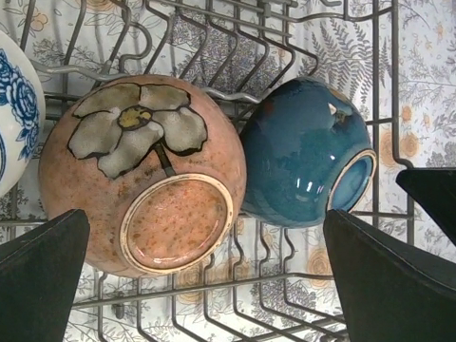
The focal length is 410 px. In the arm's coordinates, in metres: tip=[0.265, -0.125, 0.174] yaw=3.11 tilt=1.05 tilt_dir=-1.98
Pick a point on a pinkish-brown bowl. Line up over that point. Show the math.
Pinkish-brown bowl: at (142, 158)
Going straight down, the gripper lands at: (139, 206)
Error right in the picture ≈ 0.001 m
Error up in the picture ≈ 0.024 m
Picture right, in the arm's axes = (cos(yaw), sin(yaw)) = (cos(3.11), sin(3.11)) = (-1.000, 0.032)
Picture up, in the arm's axes = (-sin(yaw), cos(yaw)) = (-0.032, -1.000)
Move = error right × picture right + error up × picture up = 0.001 × (-1.000, 0.032) + 0.024 × (-0.032, -1.000) = (-0.002, -0.024) m
Goal = tip + move = (0.265, -0.125) + (-0.002, -0.024) = (0.263, -0.149) m
Length of the move = √((-0.002)² + (-0.024)²) = 0.024 m
Already lined up (within 0.02 m)? 0.024 ≥ 0.02, so no
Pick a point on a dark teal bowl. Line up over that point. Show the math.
Dark teal bowl: at (311, 158)
Going straight down, the gripper lands at: (139, 206)
Error right in the picture ≈ 0.123 m
Error up in the picture ≈ 0.030 m
Picture right, in the arm's axes = (cos(yaw), sin(yaw)) = (cos(3.11), sin(3.11)) = (-1.000, 0.032)
Picture up, in the arm's axes = (-sin(yaw), cos(yaw)) = (-0.032, -1.000)
Move = error right × picture right + error up × picture up = 0.123 × (-1.000, 0.032) + 0.030 × (-0.032, -1.000) = (-0.124, -0.026) m
Goal = tip + move = (0.265, -0.125) + (-0.124, -0.026) = (0.141, -0.151) m
Length of the move = √((-0.124)² + (-0.026)²) = 0.127 m
Already lined up (within 0.02 m)? 0.127 ≥ 0.02, so no
